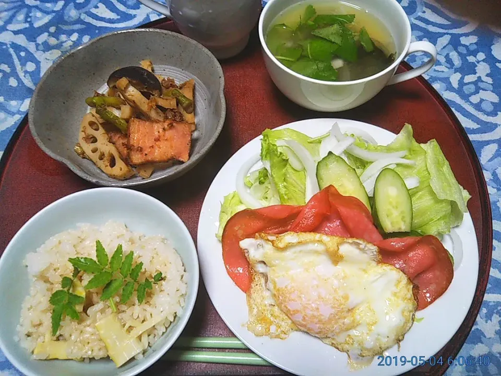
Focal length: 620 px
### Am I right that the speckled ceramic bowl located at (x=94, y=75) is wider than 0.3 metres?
no

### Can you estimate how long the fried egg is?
0.121 metres

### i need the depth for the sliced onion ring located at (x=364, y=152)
0.500 metres

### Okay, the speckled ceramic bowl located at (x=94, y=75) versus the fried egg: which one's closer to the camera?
the fried egg

